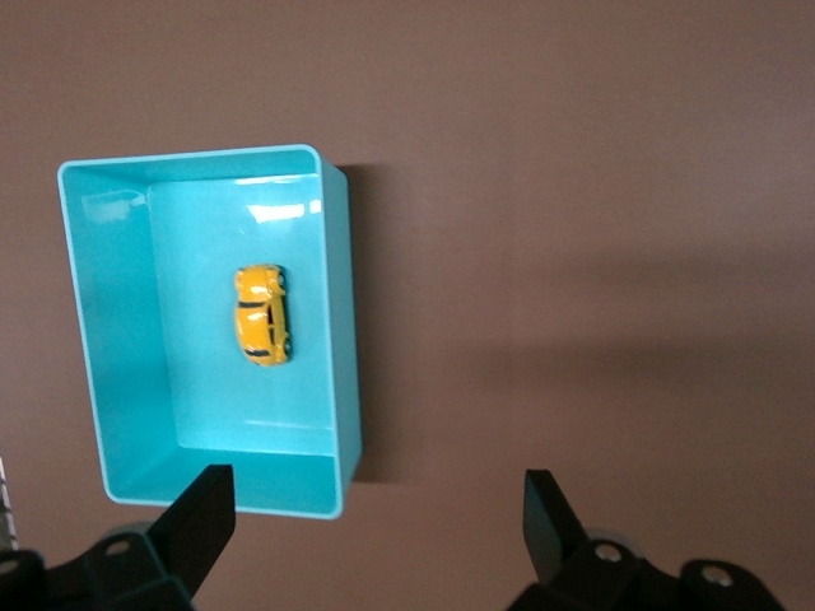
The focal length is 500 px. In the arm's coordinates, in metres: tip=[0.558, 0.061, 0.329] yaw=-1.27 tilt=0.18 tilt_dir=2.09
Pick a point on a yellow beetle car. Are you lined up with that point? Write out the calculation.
Yellow beetle car: pixel (261, 330)
Going straight down, the gripper lands at: (460, 330)
Offset right in the image: about -0.195 m
Offset up in the image: about 0.004 m
Image right, in the arm's axes = (cos(yaw), sin(yaw)) = (cos(-1.27), sin(-1.27)) = (0.296, -0.955)
Image up, in the arm's axes = (-sin(yaw), cos(yaw)) = (0.955, 0.296)
Move = offset right * image right + offset up * image up = -0.195 * (0.296, -0.955) + 0.004 * (0.955, 0.296) = (-0.054, 0.187) m
Target = tip + move = (0.558, 0.061) + (-0.054, 0.187) = (0.504, 0.248) m
Distance to move = sqrt((-0.054)^2 + 0.187^2) = 0.195 m
Lined up (within 0.02 m)? 0.195 >= 0.02, so no
